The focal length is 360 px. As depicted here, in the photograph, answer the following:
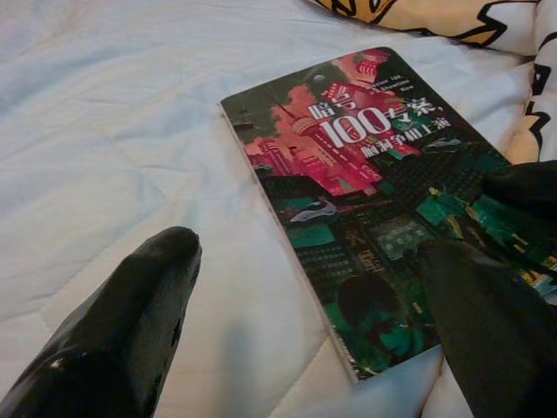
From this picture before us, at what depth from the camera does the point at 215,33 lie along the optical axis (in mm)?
313

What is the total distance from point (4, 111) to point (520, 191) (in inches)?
12.78

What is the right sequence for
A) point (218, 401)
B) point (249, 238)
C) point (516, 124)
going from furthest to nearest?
point (516, 124) > point (249, 238) > point (218, 401)

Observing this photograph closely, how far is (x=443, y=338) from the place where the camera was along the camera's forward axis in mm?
90

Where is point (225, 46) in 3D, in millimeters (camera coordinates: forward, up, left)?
(301, 141, 48)

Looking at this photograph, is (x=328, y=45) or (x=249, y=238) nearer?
(x=249, y=238)

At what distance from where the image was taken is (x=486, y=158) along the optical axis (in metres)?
0.21

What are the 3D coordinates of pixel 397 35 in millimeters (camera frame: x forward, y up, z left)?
(314, 158, -103)

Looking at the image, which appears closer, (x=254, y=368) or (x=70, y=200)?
(x=254, y=368)

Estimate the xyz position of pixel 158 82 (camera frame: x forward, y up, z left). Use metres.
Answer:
(0.268, 0.098, 0.094)

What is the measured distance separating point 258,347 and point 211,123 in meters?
0.15

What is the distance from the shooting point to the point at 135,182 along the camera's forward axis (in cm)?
21.1

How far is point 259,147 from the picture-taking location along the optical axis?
8.72 inches

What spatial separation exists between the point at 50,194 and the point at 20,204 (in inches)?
0.62

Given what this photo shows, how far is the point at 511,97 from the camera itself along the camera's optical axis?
24.9 cm

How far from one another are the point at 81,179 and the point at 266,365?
152 mm

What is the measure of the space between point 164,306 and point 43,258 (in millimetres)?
148

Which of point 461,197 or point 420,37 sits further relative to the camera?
point 420,37

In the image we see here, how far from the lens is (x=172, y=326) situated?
0.267 feet

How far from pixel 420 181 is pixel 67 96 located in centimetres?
25.3

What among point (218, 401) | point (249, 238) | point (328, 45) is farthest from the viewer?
point (328, 45)

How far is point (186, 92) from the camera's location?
10.29 inches

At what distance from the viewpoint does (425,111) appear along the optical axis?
23.2 centimetres
